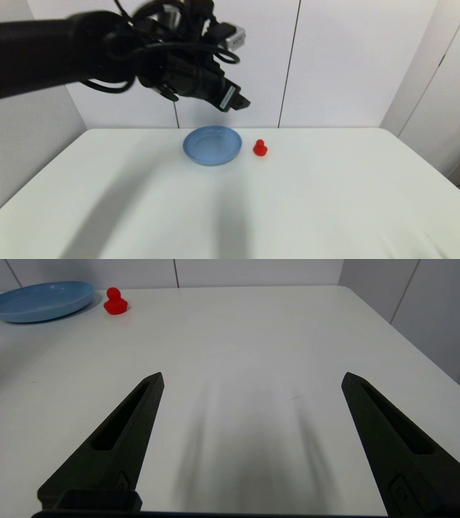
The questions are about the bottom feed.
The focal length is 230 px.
Query: For my lab report, what is the width of the duck at (115, 302) in cm? Return JSON.
Result: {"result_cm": 3.8}
